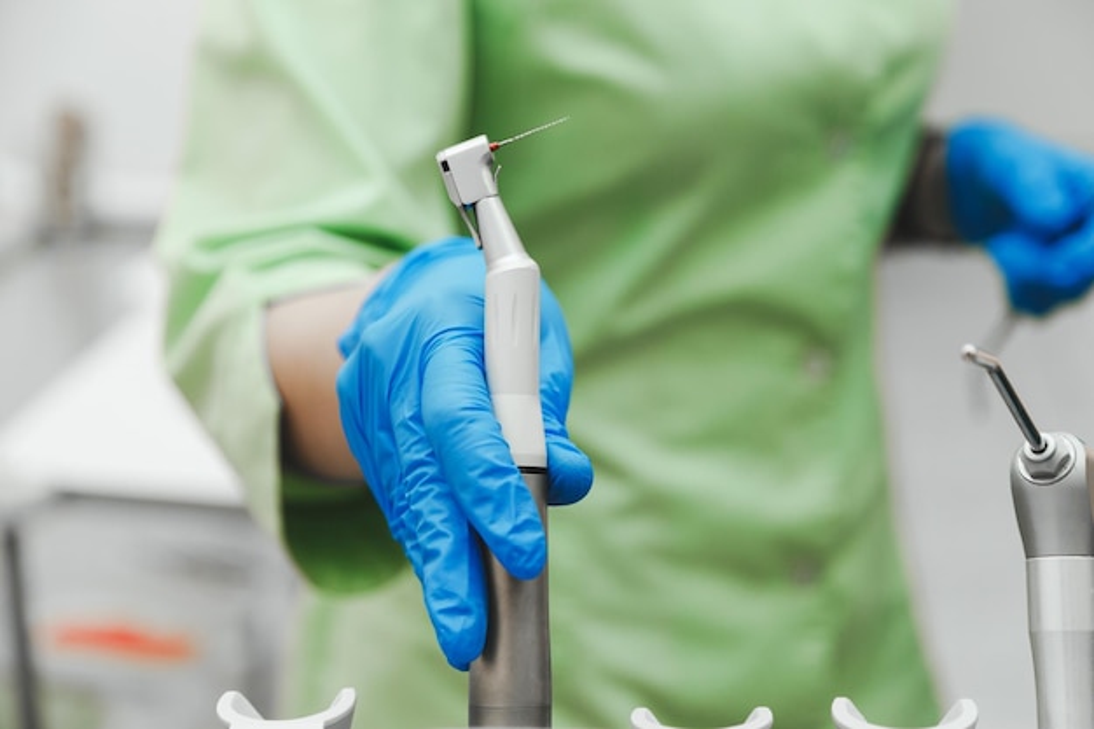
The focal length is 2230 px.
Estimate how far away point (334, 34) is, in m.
0.952
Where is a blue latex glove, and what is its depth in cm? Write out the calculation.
Pixel: (450, 434)
Endpoints: (422, 249), (481, 651)
Size in pixels = √((481 − 422)² + (651 − 249)²) = 406 px
Real size ≈ 12.8 cm
Distance = focal length × real size / size in pixels = 2230 × 12.8 / 406 = 70.3 cm
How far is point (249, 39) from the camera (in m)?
0.959
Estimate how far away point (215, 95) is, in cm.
98.0
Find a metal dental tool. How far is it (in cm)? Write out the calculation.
Pixel: (521, 423)
Endpoints: (495, 145), (521, 722)
Size in pixels = √((521 − 495)² + (722 − 145)²) = 578 px
Real size ≈ 17.1 cm
Distance = focal length × real size / size in pixels = 2230 × 17.1 / 578 = 66.0 cm
